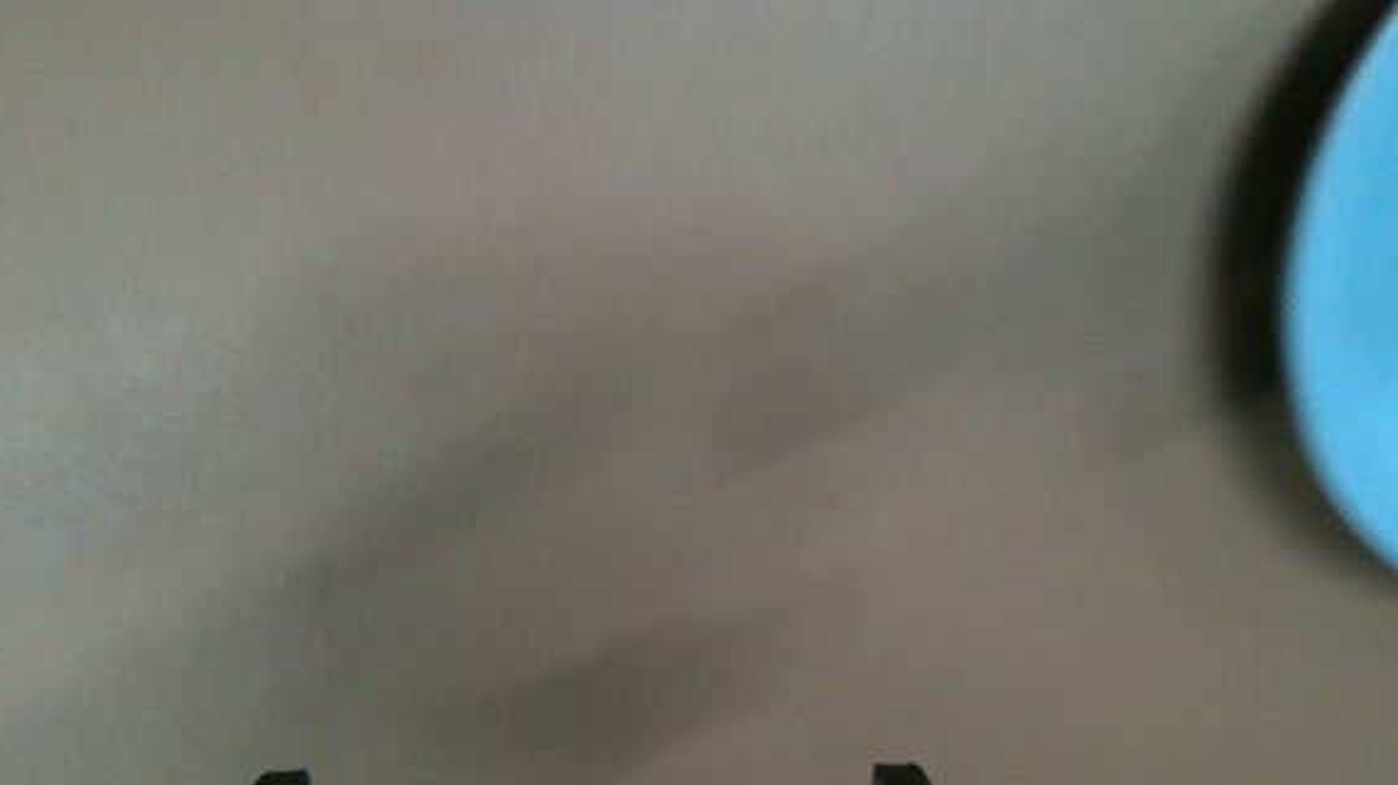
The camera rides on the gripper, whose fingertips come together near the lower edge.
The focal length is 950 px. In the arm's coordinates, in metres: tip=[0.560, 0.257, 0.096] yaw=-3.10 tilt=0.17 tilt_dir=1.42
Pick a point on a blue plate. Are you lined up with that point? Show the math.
Blue plate: pixel (1357, 307)
Going straight down, the gripper lands at: (626, 550)
Offset right in the image: about 0.183 m
Offset up in the image: about 0.066 m
Image right, in the arm's axes = (cos(yaw), sin(yaw)) = (cos(-3.10), sin(-3.10)) = (-0.999, -0.042)
Image up, in the arm's axes = (-sin(yaw), cos(yaw)) = (0.042, -0.999)
Move = offset right * image right + offset up * image up = 0.183 * (-0.999, -0.042) + 0.066 * (0.042, -0.999) = (-0.180, -0.074) m
New position = tip + move = (0.560, 0.257) + (-0.180, -0.074) = (0.380, 0.183) m
Distance to move = sqrt((-0.180)^2 + (-0.074)^2) = 0.195 m
Lined up (within 0.02 m)? 0.195 >= 0.02, so no
